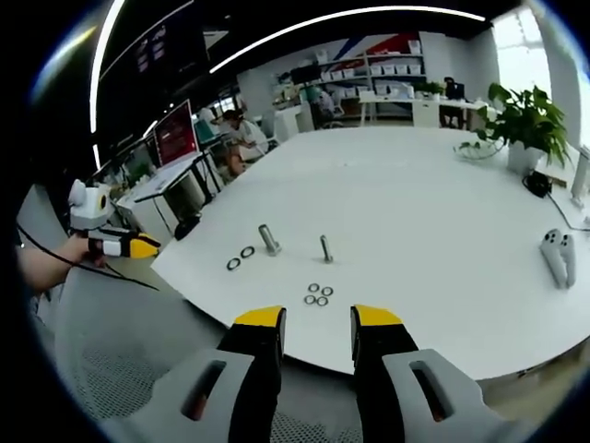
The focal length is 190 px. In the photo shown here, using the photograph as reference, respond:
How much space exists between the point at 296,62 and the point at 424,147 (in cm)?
525.4

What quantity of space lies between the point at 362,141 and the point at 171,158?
0.923 m

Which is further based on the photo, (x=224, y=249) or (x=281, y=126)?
(x=281, y=126)

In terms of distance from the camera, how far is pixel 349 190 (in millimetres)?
521

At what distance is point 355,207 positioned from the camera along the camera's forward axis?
1.493 feet

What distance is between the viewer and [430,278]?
0.857 ft

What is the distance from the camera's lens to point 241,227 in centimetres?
50.3

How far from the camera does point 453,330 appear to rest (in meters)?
0.183

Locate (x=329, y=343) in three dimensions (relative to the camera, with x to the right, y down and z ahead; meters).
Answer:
(0.028, 0.167, 0.229)

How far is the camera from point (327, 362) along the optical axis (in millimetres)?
207

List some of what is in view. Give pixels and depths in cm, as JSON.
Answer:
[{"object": "small washers", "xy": [326, 292], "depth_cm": 29.7}]

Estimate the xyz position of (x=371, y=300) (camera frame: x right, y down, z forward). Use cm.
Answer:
(9.3, 11.8, 26.6)

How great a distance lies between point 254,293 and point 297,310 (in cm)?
9.2

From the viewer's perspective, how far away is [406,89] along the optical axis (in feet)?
7.553

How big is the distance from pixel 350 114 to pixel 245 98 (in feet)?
9.935

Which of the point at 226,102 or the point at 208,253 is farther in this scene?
the point at 226,102

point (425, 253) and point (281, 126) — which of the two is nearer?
point (425, 253)

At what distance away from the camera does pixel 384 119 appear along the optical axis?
13.315 ft
